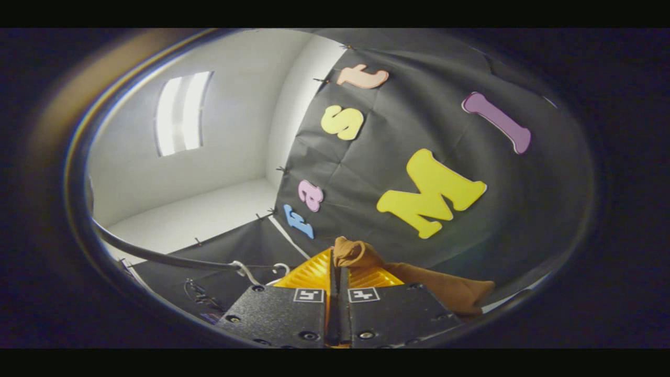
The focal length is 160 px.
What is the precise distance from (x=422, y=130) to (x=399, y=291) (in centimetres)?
50.0

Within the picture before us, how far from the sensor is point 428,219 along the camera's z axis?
525mm

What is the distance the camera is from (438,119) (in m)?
0.324

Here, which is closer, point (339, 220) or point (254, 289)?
point (254, 289)

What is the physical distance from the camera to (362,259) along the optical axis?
0.356 ft

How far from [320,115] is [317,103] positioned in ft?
0.275

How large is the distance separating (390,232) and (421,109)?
582mm

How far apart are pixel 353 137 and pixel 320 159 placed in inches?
8.64

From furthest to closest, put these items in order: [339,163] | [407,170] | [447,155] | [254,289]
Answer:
[339,163], [407,170], [447,155], [254,289]

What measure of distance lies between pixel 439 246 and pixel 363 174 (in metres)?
0.492

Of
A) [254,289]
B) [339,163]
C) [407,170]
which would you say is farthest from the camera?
[339,163]

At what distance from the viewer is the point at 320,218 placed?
35.10 inches

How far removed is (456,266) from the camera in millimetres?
512

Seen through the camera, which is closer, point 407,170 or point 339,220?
point 407,170

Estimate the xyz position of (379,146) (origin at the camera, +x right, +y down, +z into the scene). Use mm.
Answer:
(156, -217, 513)

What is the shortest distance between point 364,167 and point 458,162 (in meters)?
0.363

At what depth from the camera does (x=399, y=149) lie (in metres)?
0.474

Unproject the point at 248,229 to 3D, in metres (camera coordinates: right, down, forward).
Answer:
(-0.723, 0.263, 1.151)

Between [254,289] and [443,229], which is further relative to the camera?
[443,229]

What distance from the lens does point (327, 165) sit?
71.4 centimetres

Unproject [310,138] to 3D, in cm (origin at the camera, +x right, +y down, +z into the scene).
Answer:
(-12.2, -34.3, 70.4)

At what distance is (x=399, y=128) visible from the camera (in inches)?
16.96

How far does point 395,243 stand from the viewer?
66.9cm
